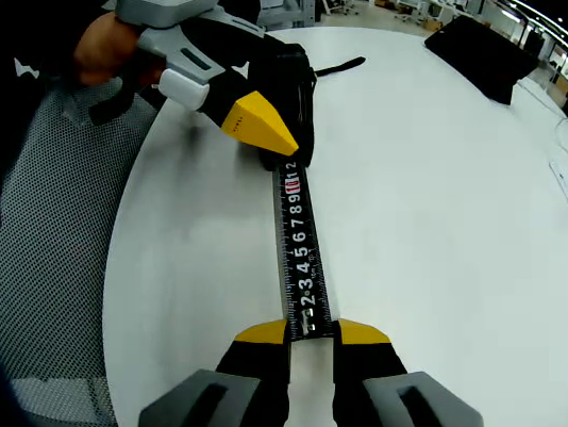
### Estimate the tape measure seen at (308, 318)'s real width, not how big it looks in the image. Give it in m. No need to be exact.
Approx. 0.02 meters.

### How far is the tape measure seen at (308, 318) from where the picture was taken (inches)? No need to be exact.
Approx. 4 inches.

